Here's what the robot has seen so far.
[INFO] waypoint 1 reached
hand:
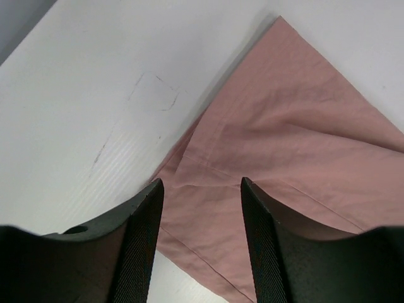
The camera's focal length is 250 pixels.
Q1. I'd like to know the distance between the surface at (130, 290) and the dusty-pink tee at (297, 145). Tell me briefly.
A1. They're about 231 millimetres apart.

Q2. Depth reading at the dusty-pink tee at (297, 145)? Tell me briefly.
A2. It's 267 millimetres away.

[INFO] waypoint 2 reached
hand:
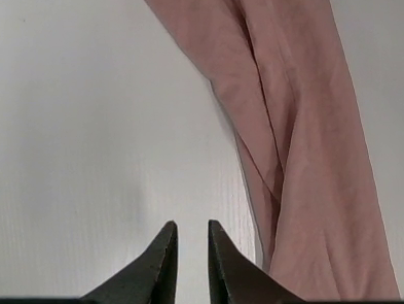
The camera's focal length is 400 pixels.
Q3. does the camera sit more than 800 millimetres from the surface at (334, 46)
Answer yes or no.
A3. No

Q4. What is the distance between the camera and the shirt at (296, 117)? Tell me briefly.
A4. Looks like 349 millimetres.

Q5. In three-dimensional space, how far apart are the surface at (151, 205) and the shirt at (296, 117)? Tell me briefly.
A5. roughly 144 millimetres

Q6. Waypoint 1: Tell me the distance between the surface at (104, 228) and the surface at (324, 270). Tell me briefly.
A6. roughly 62 millimetres

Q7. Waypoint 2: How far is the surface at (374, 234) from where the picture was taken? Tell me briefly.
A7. 360 millimetres or so.

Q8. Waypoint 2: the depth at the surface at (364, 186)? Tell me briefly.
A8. 362 millimetres.

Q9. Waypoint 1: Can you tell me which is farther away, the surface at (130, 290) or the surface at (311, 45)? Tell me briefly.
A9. Farther: the surface at (311, 45)

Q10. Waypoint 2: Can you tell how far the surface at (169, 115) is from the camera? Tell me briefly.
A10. Looks like 328 millimetres.

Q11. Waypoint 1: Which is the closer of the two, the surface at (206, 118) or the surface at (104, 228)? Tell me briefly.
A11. That would be the surface at (104, 228).

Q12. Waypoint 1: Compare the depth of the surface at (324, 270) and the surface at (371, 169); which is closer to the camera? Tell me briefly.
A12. The surface at (324, 270) is in front.

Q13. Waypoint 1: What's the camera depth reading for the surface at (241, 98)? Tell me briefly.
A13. I'd say 258 millimetres.

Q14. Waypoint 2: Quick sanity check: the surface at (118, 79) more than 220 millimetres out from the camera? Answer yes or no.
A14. Yes

